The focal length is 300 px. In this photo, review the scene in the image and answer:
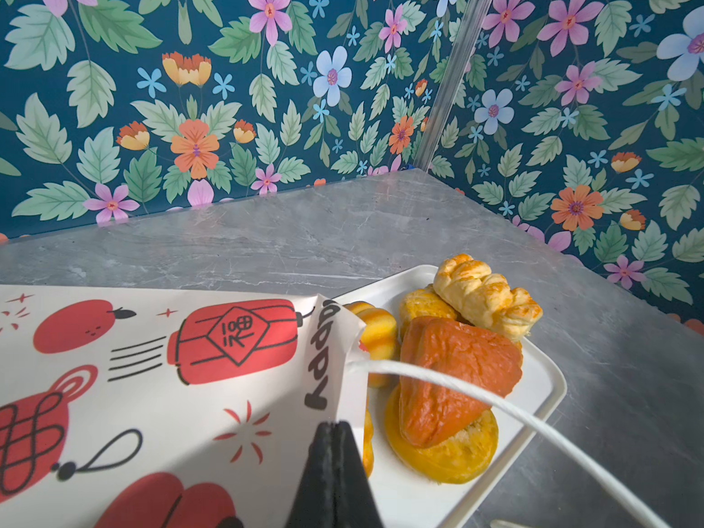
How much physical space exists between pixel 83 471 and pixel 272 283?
0.277 metres

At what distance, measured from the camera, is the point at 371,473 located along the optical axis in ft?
0.761

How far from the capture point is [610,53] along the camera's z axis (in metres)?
0.555

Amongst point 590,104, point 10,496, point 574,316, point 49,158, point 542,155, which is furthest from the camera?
point 542,155

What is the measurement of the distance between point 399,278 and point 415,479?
0.768 ft

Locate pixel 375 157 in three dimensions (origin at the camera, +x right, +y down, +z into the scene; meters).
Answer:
(0.052, -0.237, 0.734)

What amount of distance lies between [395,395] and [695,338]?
560 millimetres

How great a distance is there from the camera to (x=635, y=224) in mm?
594

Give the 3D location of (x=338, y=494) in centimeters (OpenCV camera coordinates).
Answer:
(-0.3, 4.7, 6.6)

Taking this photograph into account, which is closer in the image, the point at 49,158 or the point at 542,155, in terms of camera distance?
the point at 49,158

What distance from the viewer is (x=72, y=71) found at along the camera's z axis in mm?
322

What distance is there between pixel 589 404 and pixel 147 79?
0.643 metres

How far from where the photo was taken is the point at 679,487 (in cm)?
30.8

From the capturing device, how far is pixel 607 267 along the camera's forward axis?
2.102ft

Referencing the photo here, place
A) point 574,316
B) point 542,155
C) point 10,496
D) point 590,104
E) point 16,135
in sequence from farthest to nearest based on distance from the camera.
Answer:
point 542,155 > point 590,104 > point 574,316 > point 16,135 > point 10,496

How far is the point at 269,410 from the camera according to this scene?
0.128 meters

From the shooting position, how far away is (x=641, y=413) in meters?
0.365

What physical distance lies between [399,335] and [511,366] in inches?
4.39

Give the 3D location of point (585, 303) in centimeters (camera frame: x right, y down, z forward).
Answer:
(37.8, 6.1, 51.3)

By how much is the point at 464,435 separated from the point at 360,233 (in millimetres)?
330

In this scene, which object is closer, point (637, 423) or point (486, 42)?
point (637, 423)

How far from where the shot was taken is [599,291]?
1.816 feet

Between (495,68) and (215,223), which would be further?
(495,68)
